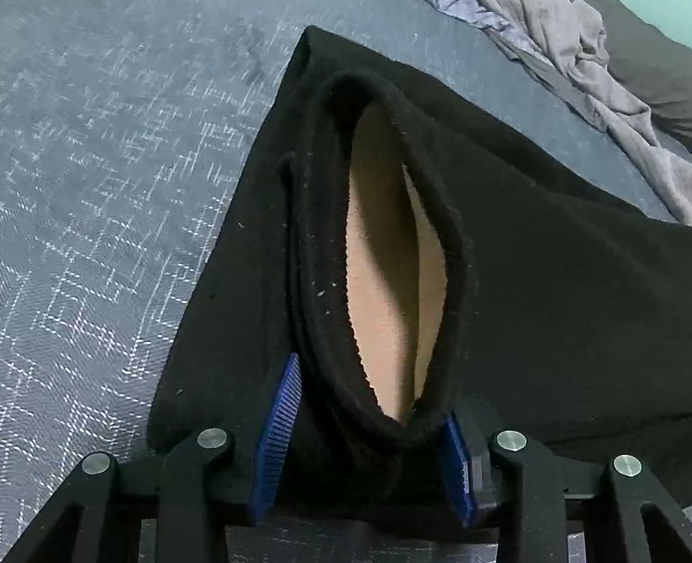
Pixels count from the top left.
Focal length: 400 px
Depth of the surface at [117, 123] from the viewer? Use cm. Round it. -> 17 centimetres.
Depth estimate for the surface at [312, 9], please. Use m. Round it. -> 0.32 metres.
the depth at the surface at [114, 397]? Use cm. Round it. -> 11 centimetres.
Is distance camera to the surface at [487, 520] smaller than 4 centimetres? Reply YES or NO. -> NO.
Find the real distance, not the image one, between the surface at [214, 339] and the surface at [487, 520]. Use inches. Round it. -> 4 inches.
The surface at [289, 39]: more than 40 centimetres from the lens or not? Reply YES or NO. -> NO.
